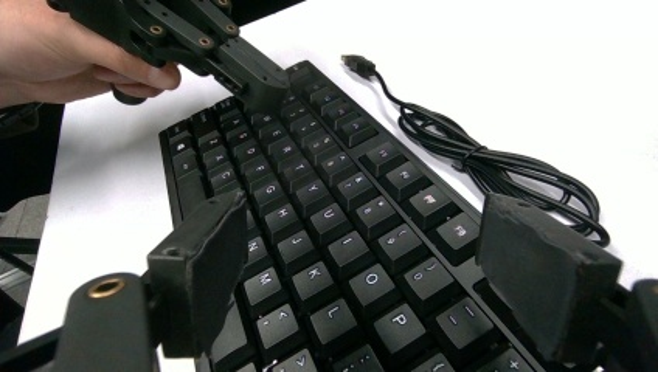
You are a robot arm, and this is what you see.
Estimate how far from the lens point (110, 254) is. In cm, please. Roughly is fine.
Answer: ~20 cm
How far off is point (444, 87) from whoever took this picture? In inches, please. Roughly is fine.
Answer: ~9 in
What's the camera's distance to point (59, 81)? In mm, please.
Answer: ~213 mm
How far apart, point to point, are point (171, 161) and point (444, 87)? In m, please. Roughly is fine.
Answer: ~0.19 m
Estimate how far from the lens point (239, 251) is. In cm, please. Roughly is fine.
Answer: ~9 cm
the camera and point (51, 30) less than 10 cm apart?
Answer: no
